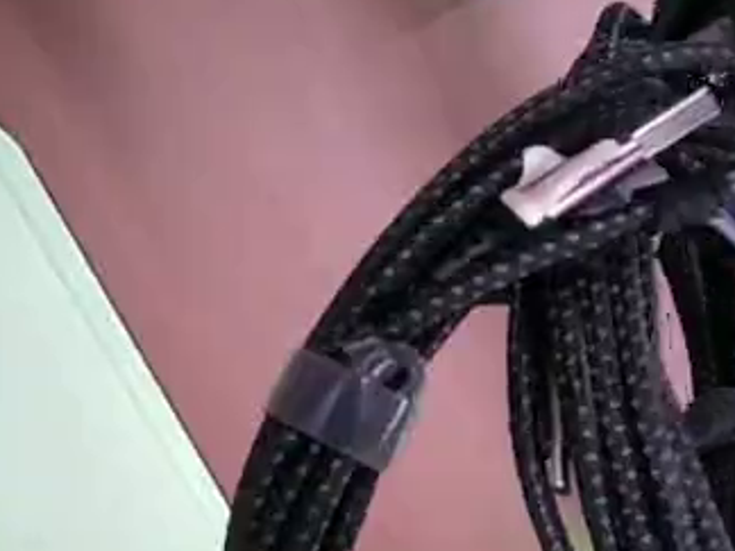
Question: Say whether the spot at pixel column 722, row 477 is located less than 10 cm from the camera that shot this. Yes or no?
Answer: no

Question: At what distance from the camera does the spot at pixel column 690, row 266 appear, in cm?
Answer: 18.0 cm

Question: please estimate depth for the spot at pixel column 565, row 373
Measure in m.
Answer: 0.151 m

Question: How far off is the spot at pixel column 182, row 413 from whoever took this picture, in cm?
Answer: 50.3 cm

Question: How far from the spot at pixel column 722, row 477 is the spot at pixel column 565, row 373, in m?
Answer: 0.051 m

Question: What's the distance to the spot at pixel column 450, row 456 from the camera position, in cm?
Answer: 63.6 cm

